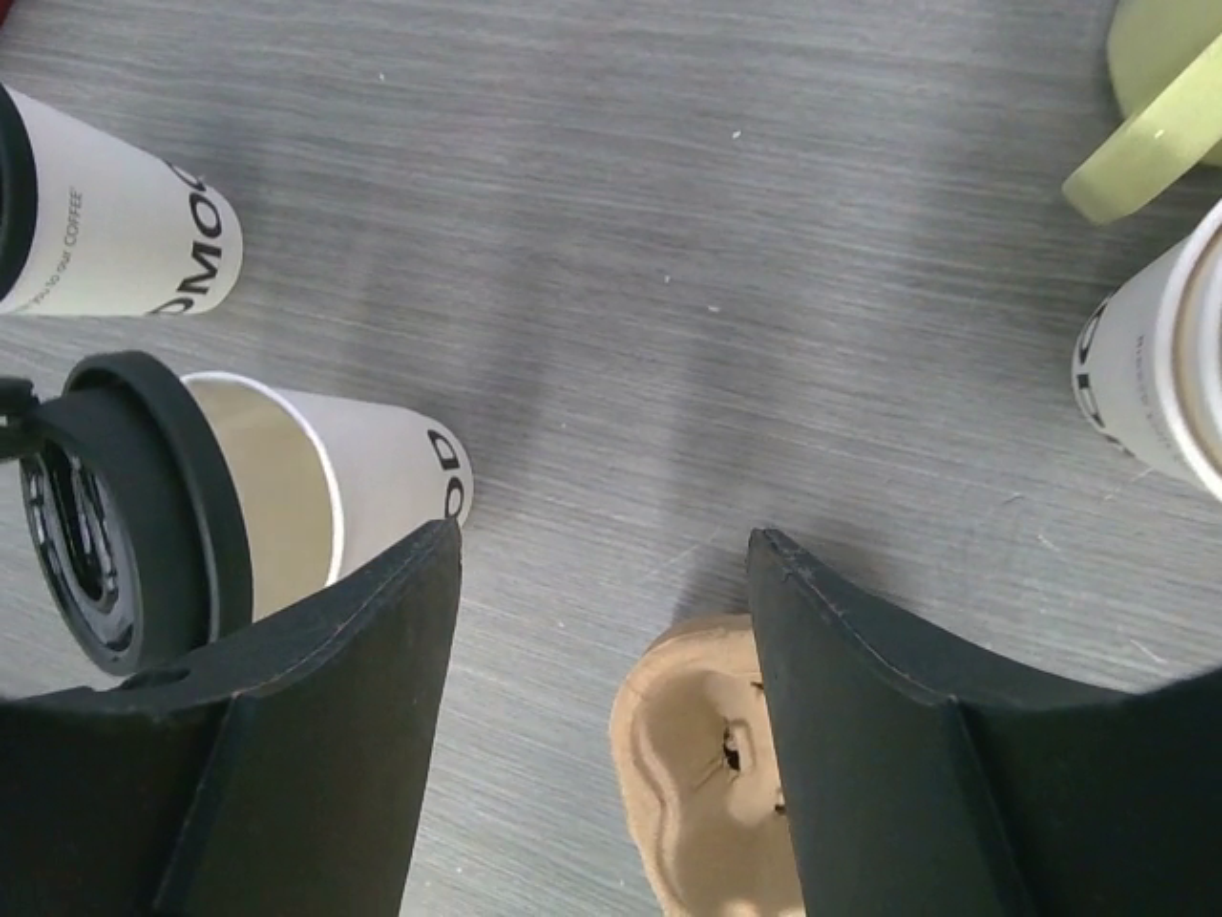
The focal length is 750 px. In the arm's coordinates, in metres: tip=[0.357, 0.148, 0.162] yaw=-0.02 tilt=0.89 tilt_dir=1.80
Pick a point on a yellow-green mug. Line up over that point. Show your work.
Yellow-green mug: at (1165, 42)
Going straight down, the gripper lands at: (716, 498)
Error right in the image ≈ 0.127 m
Error up in the image ≈ 0.127 m
Image right, in the arm's axes = (cos(yaw), sin(yaw)) = (cos(-0.02), sin(-0.02)) = (1.000, -0.020)
Image up, in the arm's axes = (-sin(yaw), cos(yaw)) = (0.020, 1.000)
Move = error right · image right + error up · image up = 0.127 · (1.000, -0.020) + 0.127 · (0.020, 1.000) = (0.130, 0.124) m
Goal = tip + move = (0.357, 0.148) + (0.130, 0.124) = (0.487, 0.272) m
Distance to move = √(0.130² + 0.124²) = 0.180 m
Lined up already (within 0.02 m)? 0.180 ≥ 0.02, so no
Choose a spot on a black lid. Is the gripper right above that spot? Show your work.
Black lid: at (134, 511)
Going straight down, the gripper lands at: (716, 498)
Error right in the image ≈ -0.100 m
Error up in the image ≈ 0.006 m
Image right, in the arm's axes = (cos(yaw), sin(yaw)) = (cos(-0.02), sin(-0.02)) = (1.000, -0.020)
Image up, in the arm's axes = (-sin(yaw), cos(yaw)) = (0.020, 1.000)
Move = error right · image right + error up · image up = -0.100 · (1.000, -0.020) + 0.006 · (0.020, 1.000) = (-0.100, 0.008) m
Goal = tip + move = (0.357, 0.148) + (-0.100, 0.008) = (0.257, 0.156) m
Distance to move = √((-0.100)² + 0.008²) = 0.100 m
Lined up (within 0.02 m)? 0.100 ≥ 0.02, so no
